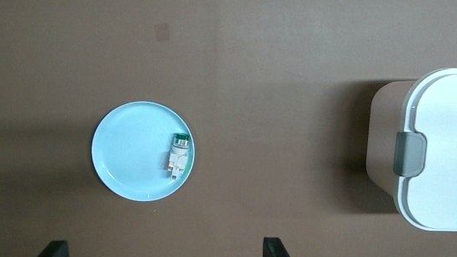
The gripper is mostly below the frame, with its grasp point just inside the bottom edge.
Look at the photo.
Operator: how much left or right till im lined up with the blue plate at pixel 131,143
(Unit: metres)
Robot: Measured sideways from the fingers, the position of the blue plate at pixel 131,143 is 0.094 m to the left.
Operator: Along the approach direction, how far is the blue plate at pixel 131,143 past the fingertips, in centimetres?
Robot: The remaining forward travel before the fingers are even with the blue plate at pixel 131,143 is 43.7 cm.
